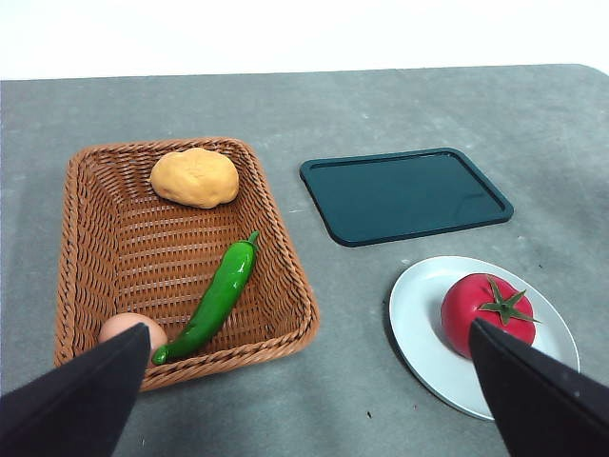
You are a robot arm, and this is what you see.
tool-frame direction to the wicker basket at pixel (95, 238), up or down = down
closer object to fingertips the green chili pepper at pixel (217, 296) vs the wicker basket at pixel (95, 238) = the green chili pepper
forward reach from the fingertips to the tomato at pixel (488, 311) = 0.232 meters
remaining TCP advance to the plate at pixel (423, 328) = 0.268 meters
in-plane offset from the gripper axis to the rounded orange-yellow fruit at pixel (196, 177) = left 0.124 meters and down 0.039 meters
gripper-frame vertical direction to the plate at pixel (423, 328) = down
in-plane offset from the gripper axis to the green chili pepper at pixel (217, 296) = left 0.085 meters and down 0.121 meters
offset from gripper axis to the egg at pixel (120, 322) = left 0.154 meters and down 0.120 meters
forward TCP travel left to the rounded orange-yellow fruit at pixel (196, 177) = 0.345 meters
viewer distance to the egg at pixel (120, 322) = 0.347 meters
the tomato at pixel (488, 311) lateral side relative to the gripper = right
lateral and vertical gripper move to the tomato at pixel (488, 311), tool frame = right 0.157 meters and down 0.134 meters
